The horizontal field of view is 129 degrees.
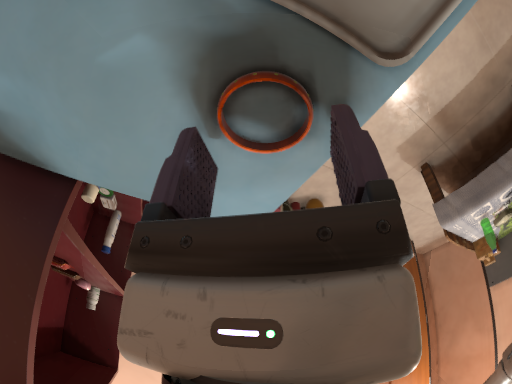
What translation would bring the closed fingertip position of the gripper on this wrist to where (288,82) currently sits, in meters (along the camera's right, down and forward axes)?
(0.011, -0.029, -0.015)

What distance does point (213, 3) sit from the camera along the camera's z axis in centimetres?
8.3

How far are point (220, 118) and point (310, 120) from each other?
5.5 centimetres

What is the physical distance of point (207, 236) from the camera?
70mm

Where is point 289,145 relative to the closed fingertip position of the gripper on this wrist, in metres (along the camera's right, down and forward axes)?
(0.016, -0.002, 0.024)

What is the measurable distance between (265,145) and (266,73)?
0.057 meters

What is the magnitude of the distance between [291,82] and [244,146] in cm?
5.7

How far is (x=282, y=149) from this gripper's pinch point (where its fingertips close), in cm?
2.9

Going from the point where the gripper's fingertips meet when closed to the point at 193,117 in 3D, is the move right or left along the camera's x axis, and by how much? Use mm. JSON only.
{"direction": "left", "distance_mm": 48}

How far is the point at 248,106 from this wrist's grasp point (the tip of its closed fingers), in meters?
0.028

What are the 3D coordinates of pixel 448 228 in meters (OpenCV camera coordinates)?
(1.134, 0.215, 0.995)

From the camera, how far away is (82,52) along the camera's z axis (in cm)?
9.4

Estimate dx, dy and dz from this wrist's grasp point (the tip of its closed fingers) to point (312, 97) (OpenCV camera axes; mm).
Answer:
(28, -28, 1)

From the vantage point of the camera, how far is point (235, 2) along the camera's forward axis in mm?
83

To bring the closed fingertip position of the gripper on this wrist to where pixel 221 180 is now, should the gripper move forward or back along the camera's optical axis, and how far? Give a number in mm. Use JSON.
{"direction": "forward", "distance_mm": 72}

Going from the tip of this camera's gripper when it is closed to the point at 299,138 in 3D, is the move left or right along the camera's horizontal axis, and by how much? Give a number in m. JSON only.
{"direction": "right", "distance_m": 0.022}

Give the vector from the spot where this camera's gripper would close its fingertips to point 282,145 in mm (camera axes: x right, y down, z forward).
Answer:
(12, -2, 28)

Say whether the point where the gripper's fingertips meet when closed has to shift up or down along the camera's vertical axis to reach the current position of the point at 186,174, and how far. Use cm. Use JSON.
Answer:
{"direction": "down", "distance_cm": 2.2}

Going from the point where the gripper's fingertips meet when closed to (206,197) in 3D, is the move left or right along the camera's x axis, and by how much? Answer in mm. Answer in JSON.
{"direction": "left", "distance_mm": 34}

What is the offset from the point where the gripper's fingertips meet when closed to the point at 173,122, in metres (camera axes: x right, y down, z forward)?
(-0.064, -0.018, 0.019)
